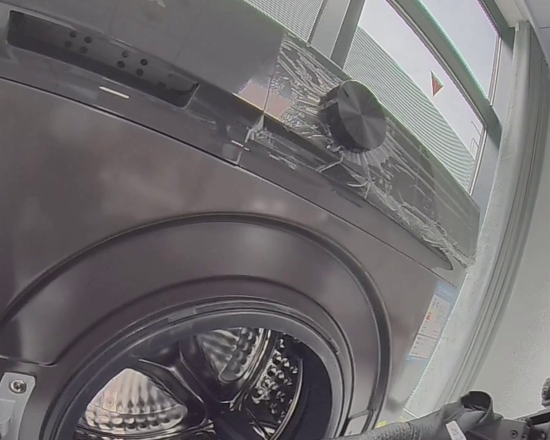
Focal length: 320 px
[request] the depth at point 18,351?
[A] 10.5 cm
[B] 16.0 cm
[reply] [B]
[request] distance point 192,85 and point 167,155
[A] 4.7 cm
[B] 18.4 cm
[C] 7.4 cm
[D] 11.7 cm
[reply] [A]
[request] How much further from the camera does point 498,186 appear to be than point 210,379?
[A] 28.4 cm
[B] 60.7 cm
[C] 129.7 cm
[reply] [C]
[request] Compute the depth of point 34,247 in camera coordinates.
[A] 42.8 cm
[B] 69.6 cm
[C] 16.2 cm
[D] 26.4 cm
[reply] [C]
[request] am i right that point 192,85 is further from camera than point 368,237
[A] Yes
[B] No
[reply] [B]
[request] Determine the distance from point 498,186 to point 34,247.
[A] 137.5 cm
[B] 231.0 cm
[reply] [B]
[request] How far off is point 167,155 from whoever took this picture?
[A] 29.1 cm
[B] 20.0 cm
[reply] [B]
